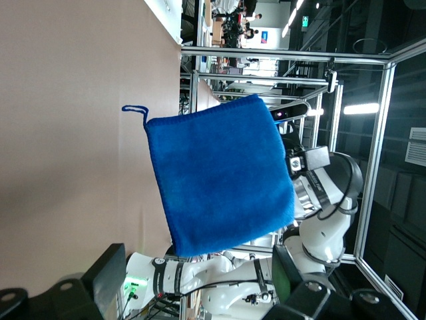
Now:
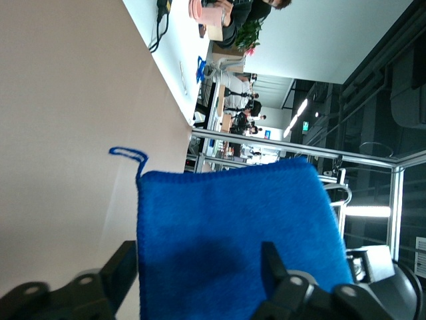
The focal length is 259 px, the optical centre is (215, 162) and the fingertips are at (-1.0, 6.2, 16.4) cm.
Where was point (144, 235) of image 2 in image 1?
[155, 160]
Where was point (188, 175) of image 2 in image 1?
[177, 117]
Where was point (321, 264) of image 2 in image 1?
[267, 163]
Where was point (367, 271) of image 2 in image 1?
[306, 164]
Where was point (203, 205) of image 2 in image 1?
[189, 136]
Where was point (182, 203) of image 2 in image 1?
[175, 137]
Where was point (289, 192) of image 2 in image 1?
[245, 120]
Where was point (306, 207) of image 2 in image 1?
[257, 128]
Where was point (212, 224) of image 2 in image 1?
[197, 147]
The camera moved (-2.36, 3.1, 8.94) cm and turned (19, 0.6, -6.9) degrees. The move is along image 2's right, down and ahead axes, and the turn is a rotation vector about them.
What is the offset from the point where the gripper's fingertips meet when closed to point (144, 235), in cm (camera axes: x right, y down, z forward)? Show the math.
Same point in image 1: (155, 160)
Lens distortion: small
Corrected for the turn = (155, 160) rotated by (-19, -0.6, 6.9) degrees = (144, 241)
Parallax in y = 241 − 235 = 6 px, too small to triangulate
Estimated depth ≈ 16.0 cm
Right of the camera = (x − centre x) × depth ÷ focal length = (144 − 215) × 16.0 ÷ 259 = -4.4 cm
Down from the camera = (y − centre y) × depth ÷ focal length = (235 − 162) × 16.0 ÷ 259 = 4.5 cm
Offset = (right, down, depth) − fingertips = (-4.4, 4.5, 16.0) − (-1.0, 6.2, 16.4) = (-3.4, -1.7, -0.4) cm
Would closing now pinch that exact spot? no
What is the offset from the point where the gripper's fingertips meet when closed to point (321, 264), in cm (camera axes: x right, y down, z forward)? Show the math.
Same point in image 1: (267, 163)
Lens distortion: small
Corrected for the turn = (267, 163) rotated by (-19, -0.6, 6.9) degrees = (261, 259)
Parallax in x = 261 − 321 = -60 px
Pixels from centre = 261 − 215 = 46 px
Depth = (focal length × move right − pixels from centre × move ahead) ÷ parallax = (259 × (-2.36) − 46 × 8.94) ÷ (-60) = (-611.24 − 411.24) ÷ (-60) = -1022.48 ÷ (-60) = 17.0 cm
Right of the camera = (x − centre x) × depth ÷ focal length = (321 − 215) × 17.0 ÷ 259 = 7.0 cm
Down from the camera = (y − centre y) × depth ÷ focal length = (264 − 162) × 17.0 ÷ 259 = 6.7 cm
Offset = (right, down, depth) − fingertips = (7.0, 6.7, 17.0) − (-1.0, 6.2, 16.4) = (8.0, 0.5, 0.6) cm
Would closing now pinch that exact spot? no
